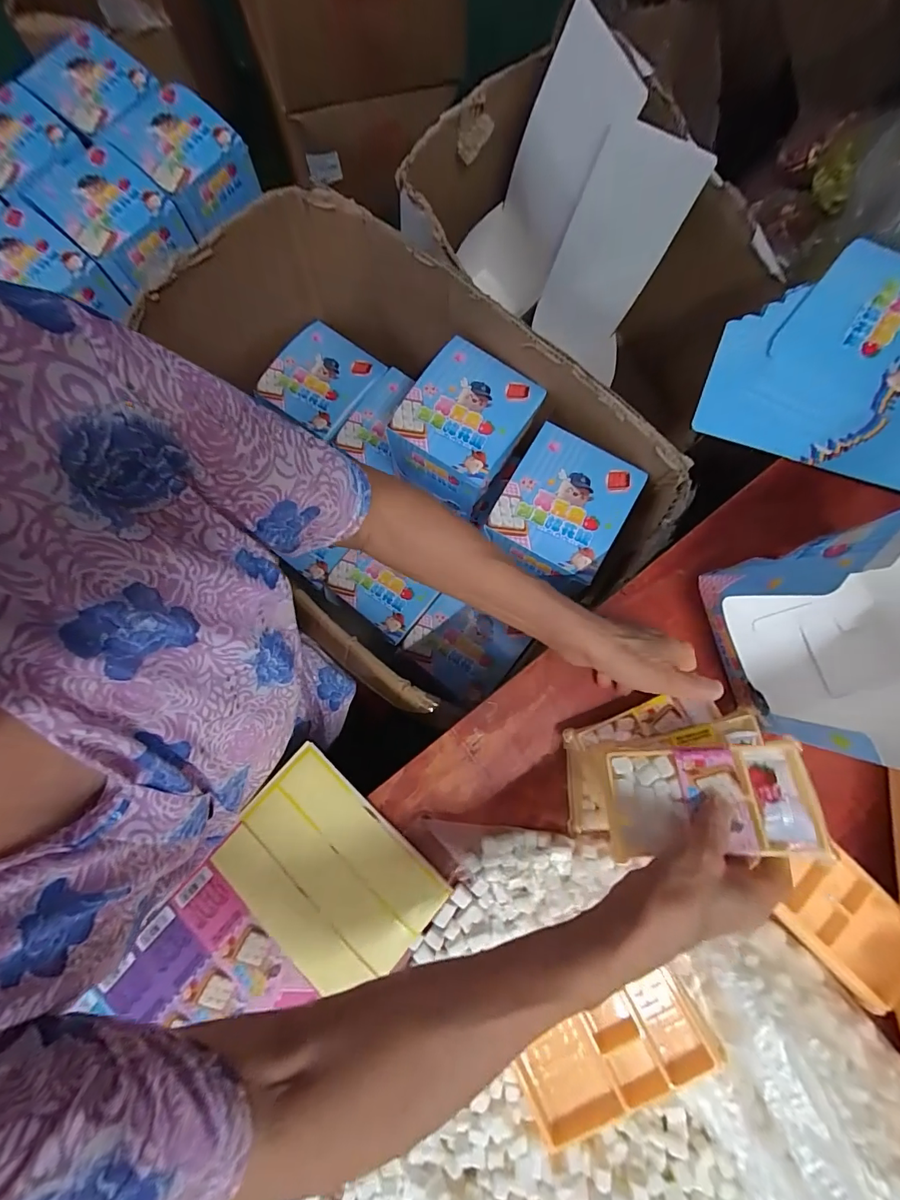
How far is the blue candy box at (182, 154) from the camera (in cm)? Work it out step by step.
Opposite edges: (139, 101), (238, 212)
True size ≈ 23.3 cm
Apparent size = √((238 - 139)² + (212 - 101)²) = 149 px
Focal length ≈ 440 px
Distance from the camera = focal length × true size / apparent size = 440 × 23.3 / 149 = 68.8 cm
